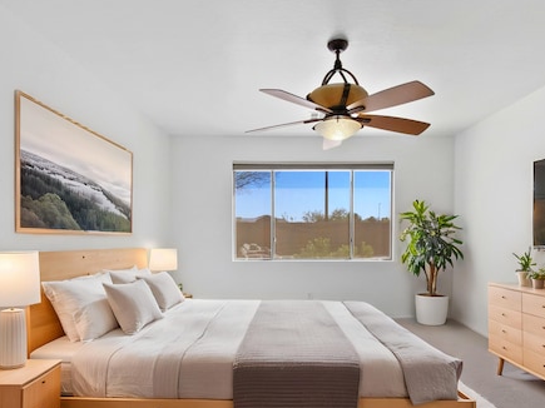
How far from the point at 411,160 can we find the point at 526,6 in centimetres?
330

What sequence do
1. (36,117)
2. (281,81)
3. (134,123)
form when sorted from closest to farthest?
(36,117) < (281,81) < (134,123)

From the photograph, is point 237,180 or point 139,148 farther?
point 237,180

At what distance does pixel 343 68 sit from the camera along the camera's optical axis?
10.7 ft

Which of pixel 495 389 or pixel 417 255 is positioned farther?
pixel 417 255

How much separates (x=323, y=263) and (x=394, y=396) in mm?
3545

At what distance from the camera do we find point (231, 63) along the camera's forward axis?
3.36 m

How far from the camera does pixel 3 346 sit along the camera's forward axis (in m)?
2.08

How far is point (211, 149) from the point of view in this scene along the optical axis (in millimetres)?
5771

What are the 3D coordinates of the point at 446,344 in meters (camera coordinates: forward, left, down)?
(4.24, -1.94, 1.57)

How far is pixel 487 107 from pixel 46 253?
4464mm

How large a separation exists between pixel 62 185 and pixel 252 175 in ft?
9.99

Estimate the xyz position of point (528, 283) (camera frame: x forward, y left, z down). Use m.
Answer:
(3.40, -2.29, 0.71)

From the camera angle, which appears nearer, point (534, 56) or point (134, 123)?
point (534, 56)

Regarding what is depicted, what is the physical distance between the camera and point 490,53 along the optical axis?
309cm

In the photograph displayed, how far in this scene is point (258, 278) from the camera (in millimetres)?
5632

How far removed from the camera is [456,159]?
5597mm

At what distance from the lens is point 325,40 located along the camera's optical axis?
2.94m

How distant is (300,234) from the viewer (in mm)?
5835

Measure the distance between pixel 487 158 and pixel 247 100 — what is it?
2951 millimetres

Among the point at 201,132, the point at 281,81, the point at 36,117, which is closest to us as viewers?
the point at 36,117

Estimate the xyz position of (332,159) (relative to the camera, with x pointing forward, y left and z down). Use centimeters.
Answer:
(571, -87, -62)

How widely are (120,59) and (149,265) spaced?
229cm
